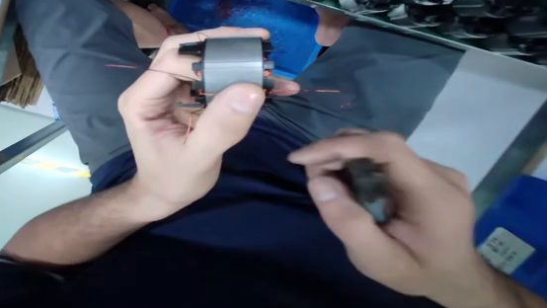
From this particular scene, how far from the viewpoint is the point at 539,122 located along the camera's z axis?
1.967 ft

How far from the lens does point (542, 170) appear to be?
0.596 meters

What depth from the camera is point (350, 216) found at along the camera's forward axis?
18.7 cm

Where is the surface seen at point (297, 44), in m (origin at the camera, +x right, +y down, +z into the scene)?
(0.091, -0.486, 1.016)

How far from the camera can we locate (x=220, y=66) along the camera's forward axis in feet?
0.422

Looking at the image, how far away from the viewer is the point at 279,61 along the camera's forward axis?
3.386 feet

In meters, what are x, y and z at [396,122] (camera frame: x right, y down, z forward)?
(0.153, -0.058, 0.448)

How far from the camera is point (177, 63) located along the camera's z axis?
5.42 inches

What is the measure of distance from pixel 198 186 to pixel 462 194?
0.433 feet

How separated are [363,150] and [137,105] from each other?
12.0cm

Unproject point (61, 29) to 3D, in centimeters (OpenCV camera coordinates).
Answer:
(-26.3, -20.1, 30.9)

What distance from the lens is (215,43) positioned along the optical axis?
13.0 cm

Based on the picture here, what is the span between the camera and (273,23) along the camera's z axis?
97.3cm

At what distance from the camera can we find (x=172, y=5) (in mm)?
729
